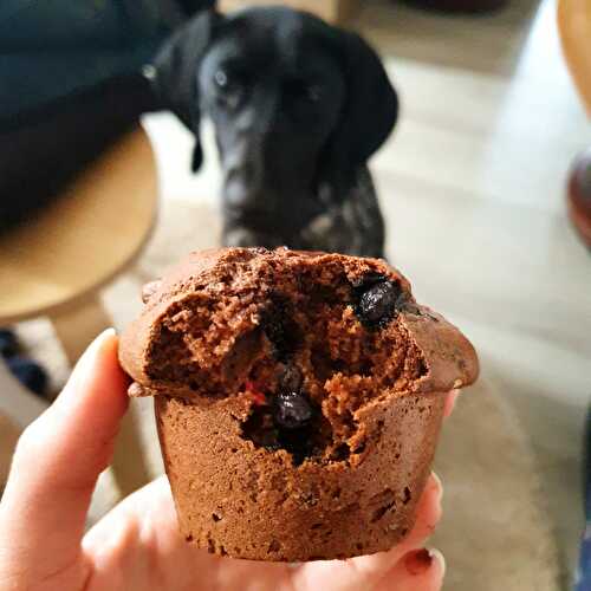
true width of the chocolate muffin at pixel (x=293, y=397): 72mm
viewer distance to the muffin top: 220mm
the muffin top len: 71mm
